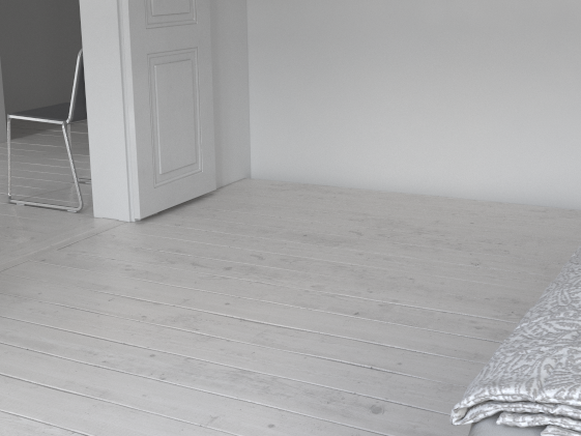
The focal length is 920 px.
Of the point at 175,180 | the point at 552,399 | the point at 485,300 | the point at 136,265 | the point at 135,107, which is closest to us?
the point at 552,399

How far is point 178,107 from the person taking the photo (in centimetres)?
440

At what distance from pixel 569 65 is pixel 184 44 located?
179 cm

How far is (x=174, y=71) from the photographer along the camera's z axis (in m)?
4.34

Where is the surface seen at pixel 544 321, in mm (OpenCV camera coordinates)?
(384, 157, 1422)

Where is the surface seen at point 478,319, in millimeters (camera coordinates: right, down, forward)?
(607, 327, 3016)

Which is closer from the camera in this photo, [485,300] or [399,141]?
[485,300]

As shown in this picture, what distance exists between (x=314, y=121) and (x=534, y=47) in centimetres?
122

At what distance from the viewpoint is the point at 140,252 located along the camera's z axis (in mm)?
3800

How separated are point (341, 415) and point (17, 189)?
124 inches

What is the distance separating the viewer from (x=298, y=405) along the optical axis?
2.43 meters

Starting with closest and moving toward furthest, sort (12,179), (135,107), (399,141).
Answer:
1. (135,107)
2. (399,141)
3. (12,179)

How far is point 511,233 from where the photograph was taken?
4.00m

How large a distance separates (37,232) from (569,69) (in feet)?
8.35

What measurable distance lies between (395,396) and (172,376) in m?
0.63

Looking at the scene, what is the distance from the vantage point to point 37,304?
3.18 meters

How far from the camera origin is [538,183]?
4.49m

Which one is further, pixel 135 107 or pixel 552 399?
pixel 135 107

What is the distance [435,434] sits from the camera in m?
2.28

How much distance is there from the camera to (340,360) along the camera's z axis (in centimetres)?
270

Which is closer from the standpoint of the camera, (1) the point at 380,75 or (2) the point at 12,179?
(1) the point at 380,75

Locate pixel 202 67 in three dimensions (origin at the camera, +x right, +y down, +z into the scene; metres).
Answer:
(-0.44, -0.75, 4.55)

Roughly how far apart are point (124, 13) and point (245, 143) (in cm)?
134
